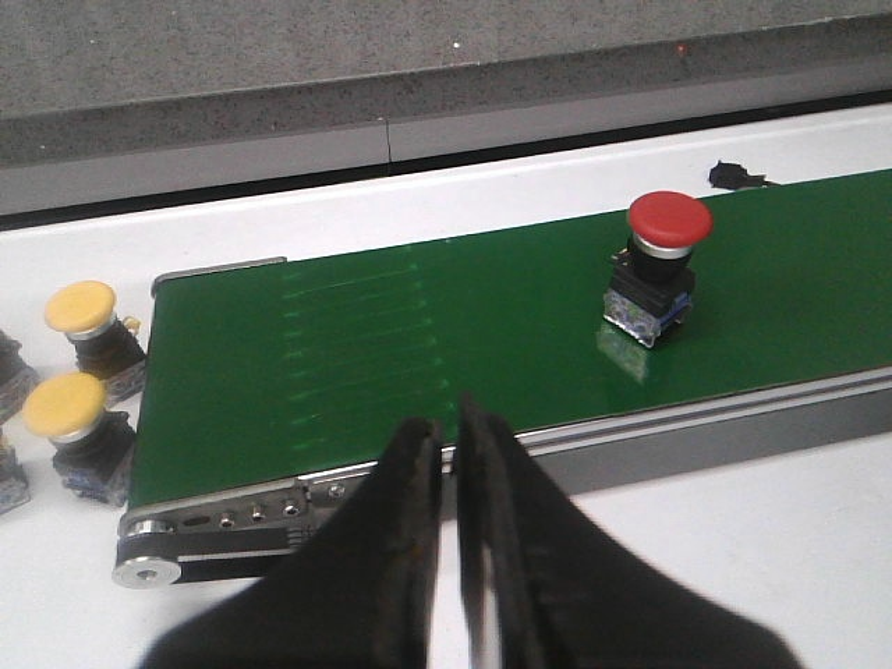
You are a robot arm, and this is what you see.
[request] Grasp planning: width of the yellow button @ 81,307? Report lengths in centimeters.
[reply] 3.7 centimeters.
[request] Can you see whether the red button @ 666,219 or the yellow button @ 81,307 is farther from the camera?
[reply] The yellow button.
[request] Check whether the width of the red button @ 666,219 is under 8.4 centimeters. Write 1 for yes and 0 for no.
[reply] 1
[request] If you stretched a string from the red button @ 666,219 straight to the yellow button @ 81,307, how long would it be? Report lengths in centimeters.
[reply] 32.0 centimeters.
